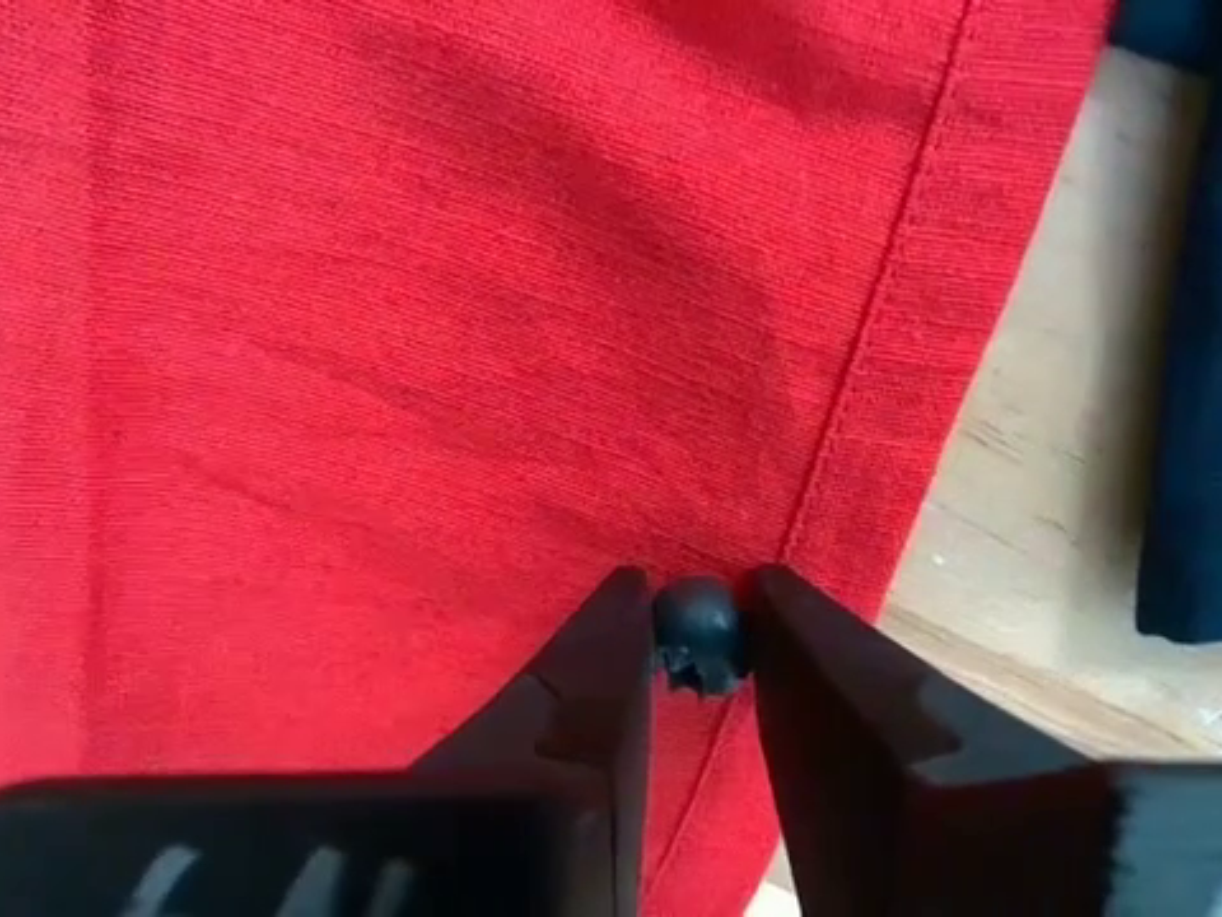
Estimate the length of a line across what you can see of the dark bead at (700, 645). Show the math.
Actual size: about 1.4 cm
Opposite edges: (693, 576), (706, 693)
Size in pixels = sqrt((706 - 693)^2 + (693 - 576)^2) = 118 px
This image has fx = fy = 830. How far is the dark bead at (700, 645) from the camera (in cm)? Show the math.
Depth = focal length * actual size / size in pixels = 830 * 1.4 / 118 = 9.8 cm
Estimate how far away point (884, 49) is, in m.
0.082
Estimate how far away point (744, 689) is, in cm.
11.3
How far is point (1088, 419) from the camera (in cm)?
9.6
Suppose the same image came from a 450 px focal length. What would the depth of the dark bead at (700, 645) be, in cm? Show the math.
Depth = focal length * actual size / size in pixels = 450 * 1.4 / 118 = 5.3 cm
